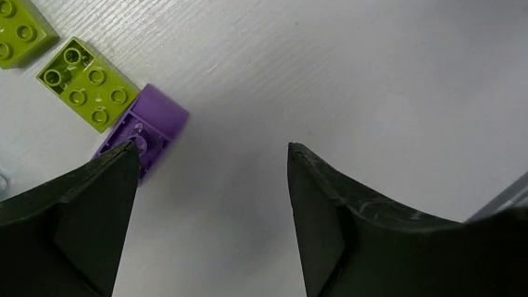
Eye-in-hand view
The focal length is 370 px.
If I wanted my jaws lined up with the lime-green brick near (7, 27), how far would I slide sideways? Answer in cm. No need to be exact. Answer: left by 11
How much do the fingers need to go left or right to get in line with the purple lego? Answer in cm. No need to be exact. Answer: left by 4
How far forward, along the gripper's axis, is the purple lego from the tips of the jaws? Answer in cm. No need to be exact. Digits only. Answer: 5
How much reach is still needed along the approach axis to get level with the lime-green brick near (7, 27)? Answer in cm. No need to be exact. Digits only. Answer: 7
